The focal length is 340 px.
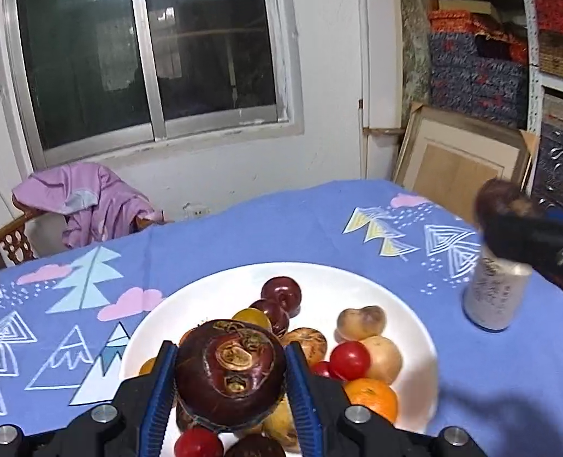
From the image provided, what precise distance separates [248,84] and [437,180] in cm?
88.4

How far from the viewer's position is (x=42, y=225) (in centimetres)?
106.9

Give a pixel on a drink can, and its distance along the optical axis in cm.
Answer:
(490, 296), 28.8 cm

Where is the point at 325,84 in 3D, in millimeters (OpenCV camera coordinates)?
(204, -618, 1345)

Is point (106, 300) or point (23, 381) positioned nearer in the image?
point (23, 381)

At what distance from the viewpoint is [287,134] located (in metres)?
1.394

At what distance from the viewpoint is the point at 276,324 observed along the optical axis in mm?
277

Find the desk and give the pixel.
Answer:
(508, 400)

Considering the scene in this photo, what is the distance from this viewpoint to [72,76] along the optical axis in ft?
3.528

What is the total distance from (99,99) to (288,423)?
1391 mm

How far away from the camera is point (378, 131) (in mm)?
1471

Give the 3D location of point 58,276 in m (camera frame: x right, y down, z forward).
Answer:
(-0.316, 0.061, 0.399)

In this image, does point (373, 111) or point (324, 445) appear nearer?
point (324, 445)

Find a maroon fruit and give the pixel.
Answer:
(230, 371)

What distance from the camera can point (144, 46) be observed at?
1111 mm

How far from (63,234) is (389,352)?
1.048 m

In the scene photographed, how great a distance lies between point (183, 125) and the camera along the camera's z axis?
1.308 metres

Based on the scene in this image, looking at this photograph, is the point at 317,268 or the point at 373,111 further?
the point at 373,111

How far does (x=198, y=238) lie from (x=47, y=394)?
298mm

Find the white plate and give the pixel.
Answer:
(410, 345)

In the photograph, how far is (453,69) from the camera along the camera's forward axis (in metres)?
1.261
